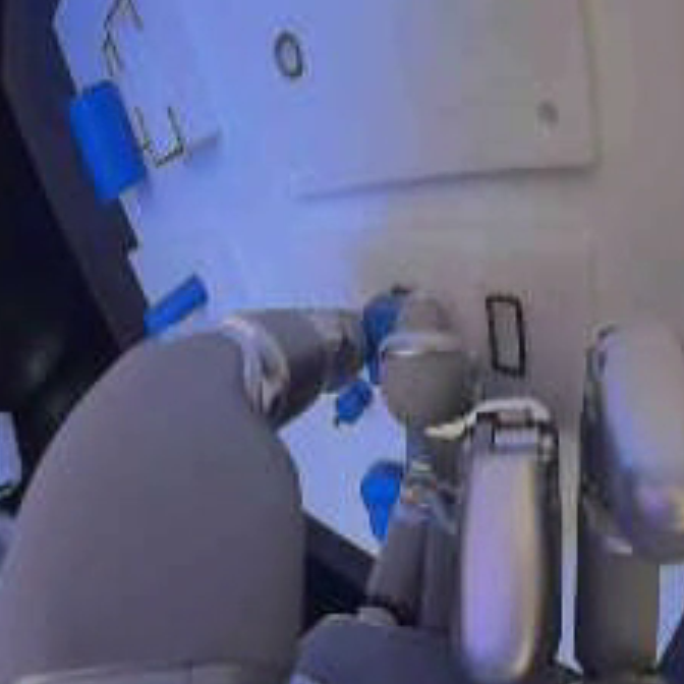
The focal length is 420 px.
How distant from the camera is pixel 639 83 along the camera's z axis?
7.2 cm

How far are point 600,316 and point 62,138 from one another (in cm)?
46.3

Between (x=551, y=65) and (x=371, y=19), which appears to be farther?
(x=371, y=19)

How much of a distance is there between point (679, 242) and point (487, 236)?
5.3cm

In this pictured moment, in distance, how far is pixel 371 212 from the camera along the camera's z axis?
5.59 inches

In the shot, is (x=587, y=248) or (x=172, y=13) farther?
(x=172, y=13)

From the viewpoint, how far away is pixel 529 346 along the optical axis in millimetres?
118

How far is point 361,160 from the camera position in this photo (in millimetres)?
128

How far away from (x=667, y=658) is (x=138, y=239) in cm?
41.2

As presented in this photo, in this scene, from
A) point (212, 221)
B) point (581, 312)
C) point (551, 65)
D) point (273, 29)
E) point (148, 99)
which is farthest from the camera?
point (212, 221)

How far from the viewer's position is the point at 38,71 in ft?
1.03

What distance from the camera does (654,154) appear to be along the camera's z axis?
0.255ft

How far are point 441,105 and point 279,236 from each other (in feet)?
0.33

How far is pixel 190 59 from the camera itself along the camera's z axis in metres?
0.16

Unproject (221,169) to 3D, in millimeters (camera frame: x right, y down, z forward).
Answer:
(-59, -68, 192)

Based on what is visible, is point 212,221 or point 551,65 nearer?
point 551,65

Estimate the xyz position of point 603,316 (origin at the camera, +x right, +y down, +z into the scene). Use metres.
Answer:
(0.075, -0.007, 0.104)

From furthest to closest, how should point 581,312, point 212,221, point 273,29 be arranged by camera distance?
point 212,221 → point 273,29 → point 581,312

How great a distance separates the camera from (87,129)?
0.21 m

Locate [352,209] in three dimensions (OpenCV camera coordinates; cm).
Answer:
(0.4, -3.9, 14.7)

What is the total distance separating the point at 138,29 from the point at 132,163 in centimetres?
9.4

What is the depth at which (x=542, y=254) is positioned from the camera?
10.2 cm
